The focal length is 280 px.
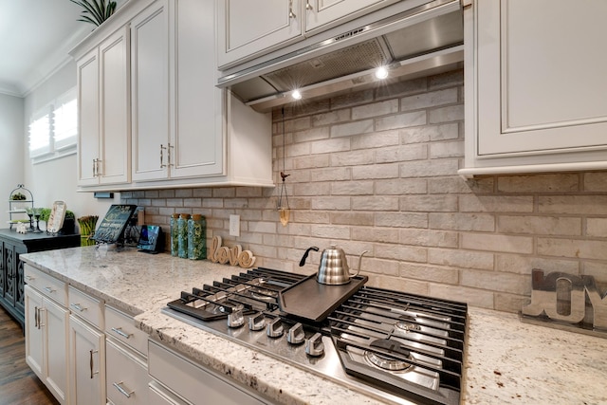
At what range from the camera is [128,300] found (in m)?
1.18

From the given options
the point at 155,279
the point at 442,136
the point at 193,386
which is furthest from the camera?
the point at 155,279

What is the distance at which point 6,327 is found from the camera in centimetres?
302

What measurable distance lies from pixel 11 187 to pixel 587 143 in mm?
6508

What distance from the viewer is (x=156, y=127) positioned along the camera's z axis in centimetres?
175

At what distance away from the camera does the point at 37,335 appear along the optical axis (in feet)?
6.52

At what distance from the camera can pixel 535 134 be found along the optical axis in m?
0.71

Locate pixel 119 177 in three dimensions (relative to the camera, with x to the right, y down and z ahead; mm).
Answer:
(-1310, -175, 2006)

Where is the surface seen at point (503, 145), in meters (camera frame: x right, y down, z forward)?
(0.53, -0.15, 0.75)

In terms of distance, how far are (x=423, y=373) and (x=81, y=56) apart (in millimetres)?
3216

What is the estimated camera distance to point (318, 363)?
701mm

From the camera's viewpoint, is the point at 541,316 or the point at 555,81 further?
the point at 541,316

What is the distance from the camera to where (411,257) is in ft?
3.92

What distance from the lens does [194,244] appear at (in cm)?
190

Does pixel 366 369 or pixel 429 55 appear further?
pixel 429 55

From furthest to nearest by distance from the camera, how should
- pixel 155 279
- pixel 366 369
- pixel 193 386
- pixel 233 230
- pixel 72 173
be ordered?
pixel 72 173 > pixel 233 230 > pixel 155 279 > pixel 193 386 > pixel 366 369

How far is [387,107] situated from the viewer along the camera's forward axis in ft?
4.08

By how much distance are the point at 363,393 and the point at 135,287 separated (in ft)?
3.87

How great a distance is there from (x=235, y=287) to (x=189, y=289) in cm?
23

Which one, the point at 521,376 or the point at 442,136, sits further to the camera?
the point at 442,136

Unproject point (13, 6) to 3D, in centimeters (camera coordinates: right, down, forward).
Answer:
(-275, -186, 268)

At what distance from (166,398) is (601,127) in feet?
4.65

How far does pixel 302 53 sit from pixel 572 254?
115cm
